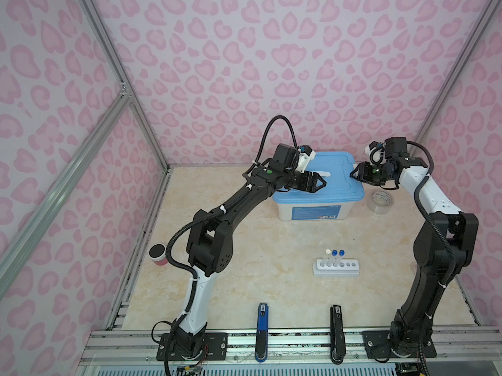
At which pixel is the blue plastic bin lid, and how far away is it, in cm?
(335, 168), 96.6 cm
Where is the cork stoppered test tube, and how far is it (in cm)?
(328, 251), 76.9 cm
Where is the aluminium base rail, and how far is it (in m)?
(458, 350), 0.742 m
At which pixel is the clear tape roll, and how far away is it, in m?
(380, 202), 1.081 m
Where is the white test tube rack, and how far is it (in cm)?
(346, 267), 85.8 cm
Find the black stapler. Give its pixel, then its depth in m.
(337, 344), 0.698 m
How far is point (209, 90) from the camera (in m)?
0.98
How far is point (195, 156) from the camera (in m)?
1.23
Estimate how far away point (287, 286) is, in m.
0.86
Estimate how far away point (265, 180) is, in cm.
67.6
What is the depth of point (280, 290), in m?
0.86
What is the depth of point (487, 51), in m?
0.80
